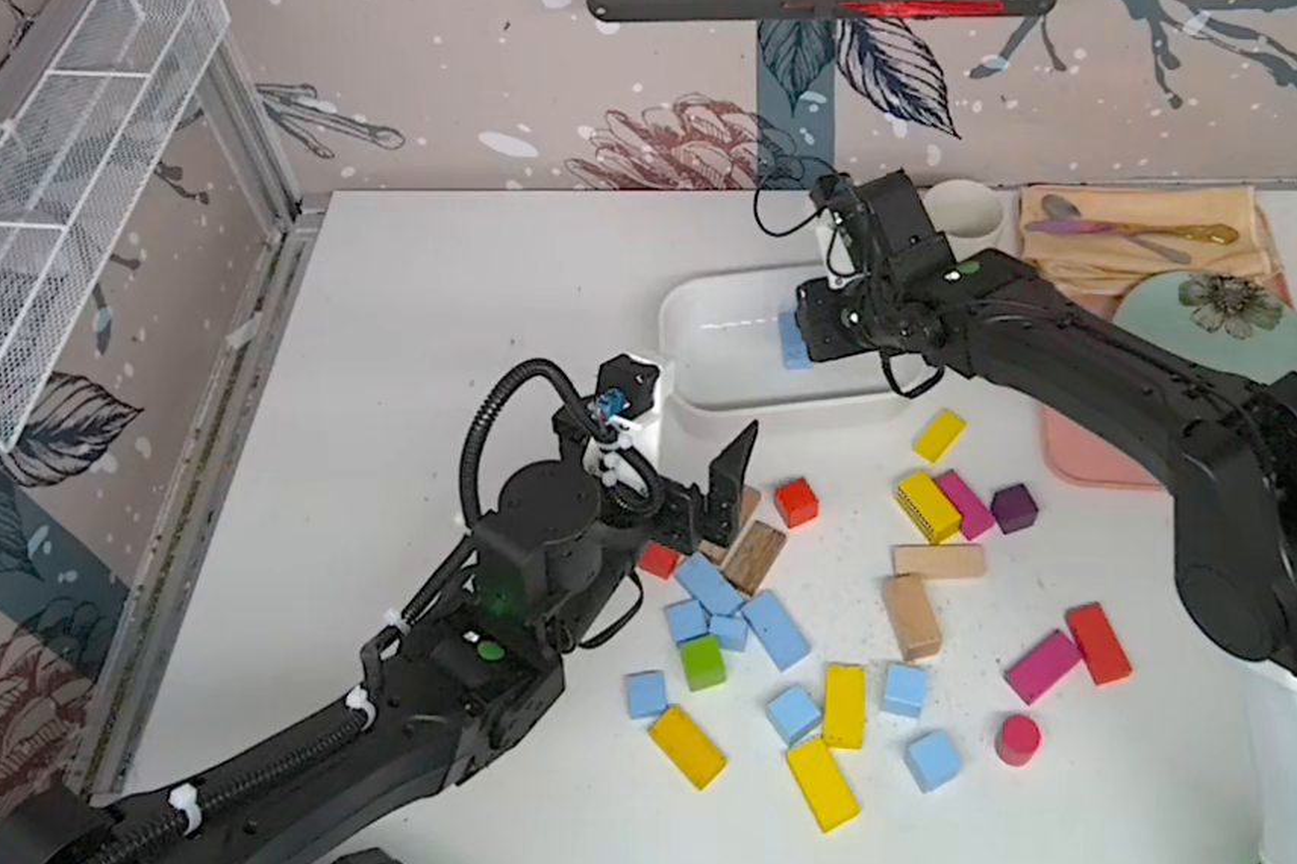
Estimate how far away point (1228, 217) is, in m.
1.181
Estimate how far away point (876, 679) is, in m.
0.879
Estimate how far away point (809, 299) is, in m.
0.874
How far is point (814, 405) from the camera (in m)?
0.984
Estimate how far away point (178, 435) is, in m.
1.081
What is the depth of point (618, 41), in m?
1.125
